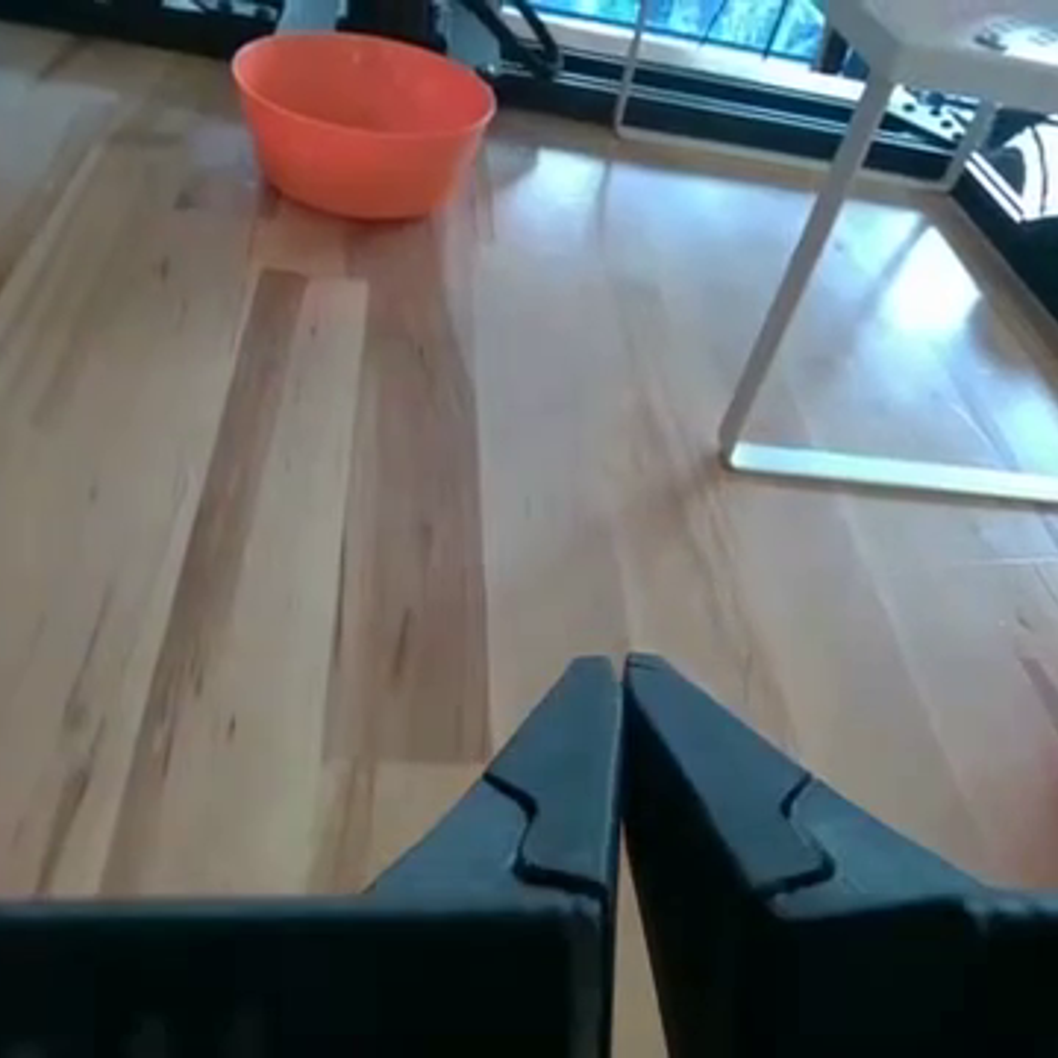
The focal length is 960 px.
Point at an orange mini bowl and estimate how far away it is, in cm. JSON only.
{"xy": [336, 130], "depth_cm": 39.5}
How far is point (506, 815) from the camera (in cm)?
6.8
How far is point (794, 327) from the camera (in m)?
0.444
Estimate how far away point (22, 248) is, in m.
0.370
